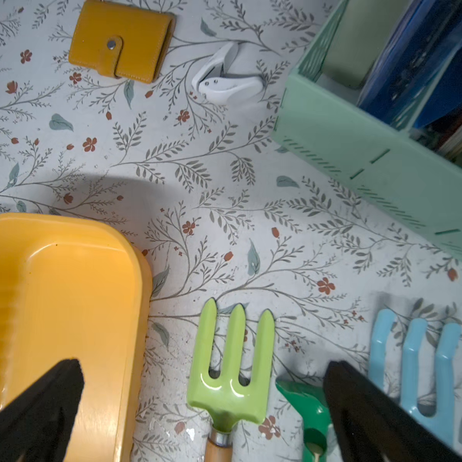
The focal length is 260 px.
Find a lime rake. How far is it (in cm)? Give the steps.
Pixel: (232, 383)
Endpoints: (189, 377), (269, 387)
Size in pixels = √((269 − 189)² + (387 − 377)²) = 81 px
Actual size ≈ 7.3 cm
Depth = focal length × actual size ÷ size in pixels = 260 × 7.3 ÷ 81 = 23.4 cm
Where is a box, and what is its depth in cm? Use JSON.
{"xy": [39, 303], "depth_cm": 26.7}
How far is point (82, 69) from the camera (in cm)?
31.0
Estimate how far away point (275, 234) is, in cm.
25.6
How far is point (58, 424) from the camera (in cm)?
8.3
